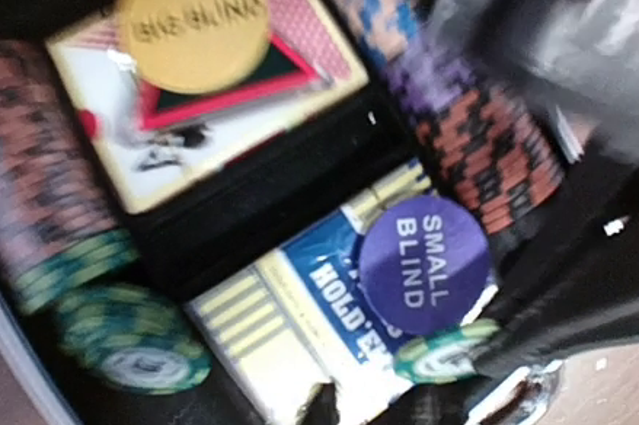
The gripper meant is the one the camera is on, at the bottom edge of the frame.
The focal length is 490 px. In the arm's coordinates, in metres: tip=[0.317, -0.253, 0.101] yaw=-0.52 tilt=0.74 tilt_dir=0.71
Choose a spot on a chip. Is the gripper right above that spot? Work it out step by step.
Chip: pixel (437, 358)
Spot straight below the gripper: (330, 362)
Offset right in the picture ~ 0.027 m
Offset up in the picture ~ 0.004 m
Picture right, in the arm's axes = (cos(yaw), sin(yaw)) = (cos(-0.52), sin(-0.52)) = (0.868, -0.497)
Picture up, in the arm's axes = (-sin(yaw), cos(yaw)) = (0.497, 0.868)
Move = offset right * picture right + offset up * picture up = 0.027 * (0.868, -0.497) + 0.004 * (0.497, 0.868) = (0.025, -0.010) m
Goal = tip + move = (0.317, -0.253) + (0.025, -0.010) = (0.342, -0.263) m
Length of the move = sqrt(0.025**2 + (-0.010)**2) = 0.027 m
Lined up (within 0.02 m)? 0.027 >= 0.02, so no
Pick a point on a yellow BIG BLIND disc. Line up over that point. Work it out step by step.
Yellow BIG BLIND disc: pixel (194, 12)
Spot straight below the gripper: (330, 362)
Offset right in the picture ~ -0.051 m
Offset up in the picture ~ 0.105 m
Picture right, in the arm's axes = (cos(yaw), sin(yaw)) = (cos(-0.52), sin(-0.52)) = (0.868, -0.497)
Picture up, in the arm's axes = (-sin(yaw), cos(yaw)) = (0.497, 0.868)
Move = offset right * picture right + offset up * picture up = -0.051 * (0.868, -0.497) + 0.105 * (0.497, 0.868) = (0.008, 0.116) m
Goal = tip + move = (0.317, -0.253) + (0.008, 0.116) = (0.325, -0.137) m
Length of the move = sqrt(0.008**2 + 0.116**2) = 0.116 m
Lined up already (within 0.02 m)? 0.116 >= 0.02, so no
